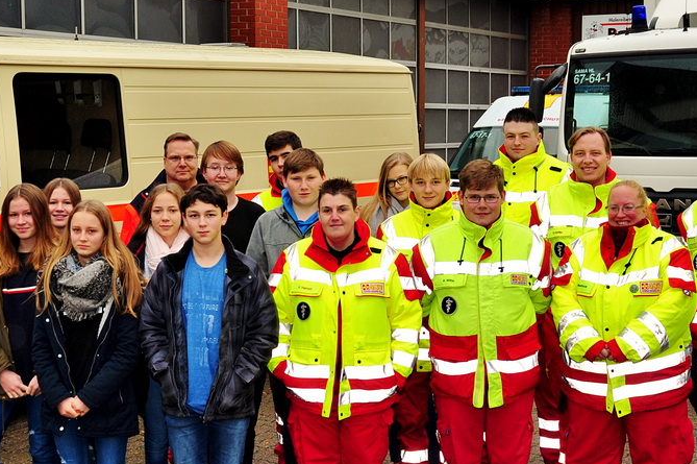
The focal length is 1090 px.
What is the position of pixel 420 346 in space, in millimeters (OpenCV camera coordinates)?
(339, 539, 5128)

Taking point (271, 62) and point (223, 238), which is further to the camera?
point (271, 62)

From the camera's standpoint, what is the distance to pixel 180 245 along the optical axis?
5.55m

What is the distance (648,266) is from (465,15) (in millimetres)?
15800

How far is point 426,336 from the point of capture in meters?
5.13

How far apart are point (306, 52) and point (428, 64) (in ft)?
29.9

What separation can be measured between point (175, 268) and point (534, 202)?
2.16 metres

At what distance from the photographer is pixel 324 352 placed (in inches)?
193

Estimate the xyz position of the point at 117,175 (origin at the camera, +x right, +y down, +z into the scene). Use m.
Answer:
(-1.69, -0.41, 8.12)

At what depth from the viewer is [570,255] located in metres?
5.11

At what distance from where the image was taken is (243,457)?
5.11 meters

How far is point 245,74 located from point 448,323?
15.1 ft

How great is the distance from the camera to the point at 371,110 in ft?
34.5

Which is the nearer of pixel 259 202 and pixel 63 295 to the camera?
pixel 63 295

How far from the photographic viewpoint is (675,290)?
4828mm

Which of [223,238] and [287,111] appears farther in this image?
[287,111]

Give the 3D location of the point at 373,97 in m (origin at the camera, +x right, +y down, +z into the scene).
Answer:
(0.24, -1.30, 10.55)

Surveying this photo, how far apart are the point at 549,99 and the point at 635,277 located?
9733 mm

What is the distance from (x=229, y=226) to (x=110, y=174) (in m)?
2.25

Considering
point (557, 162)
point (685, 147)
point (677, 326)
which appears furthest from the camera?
point (685, 147)

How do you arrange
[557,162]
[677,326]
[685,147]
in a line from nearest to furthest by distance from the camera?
[677,326], [557,162], [685,147]

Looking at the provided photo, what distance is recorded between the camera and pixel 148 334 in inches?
192

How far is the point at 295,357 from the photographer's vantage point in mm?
4966
